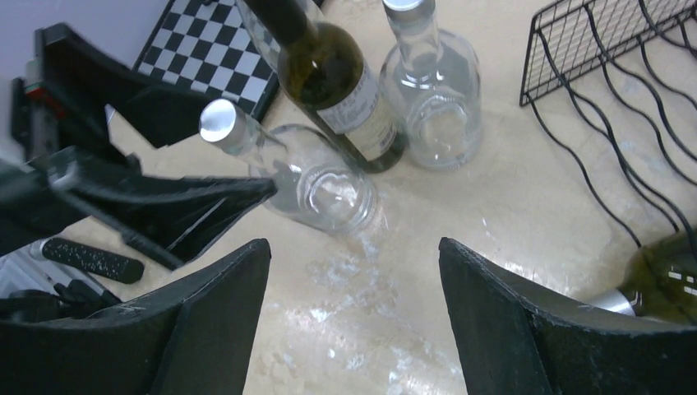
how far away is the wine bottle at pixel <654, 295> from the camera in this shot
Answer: I'd say 28.6cm.
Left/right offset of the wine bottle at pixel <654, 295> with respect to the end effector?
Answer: 24.5cm right to line up with the wine bottle at pixel <654, 295>.
